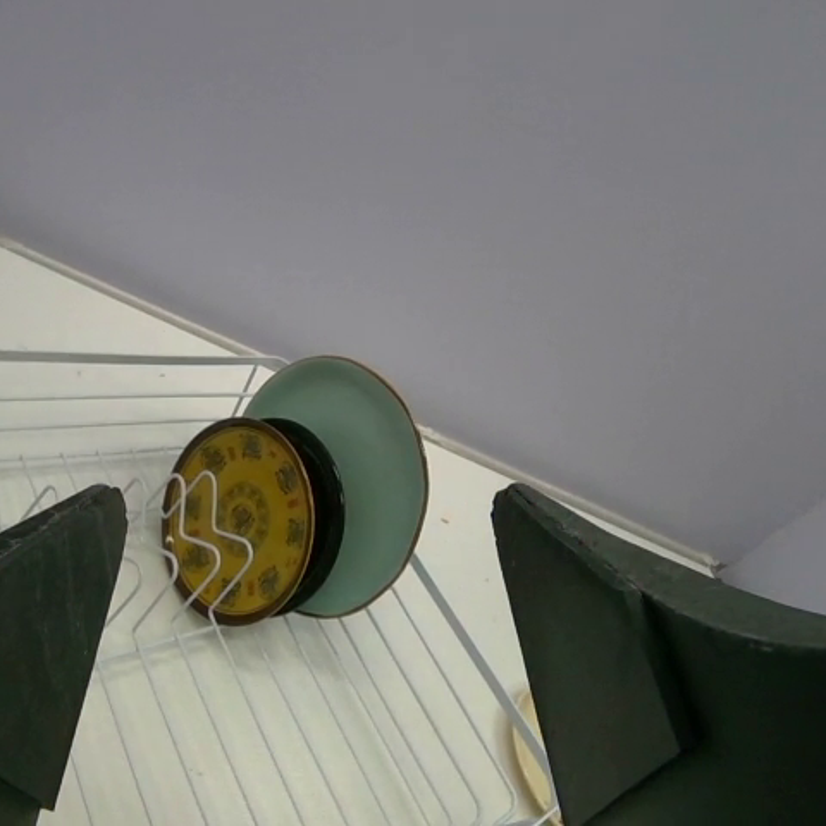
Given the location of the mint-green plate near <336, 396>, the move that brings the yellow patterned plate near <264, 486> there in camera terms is 0.052 meters right, 0.065 meters up and 0.020 meters forward.
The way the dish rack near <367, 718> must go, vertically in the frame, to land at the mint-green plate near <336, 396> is up.
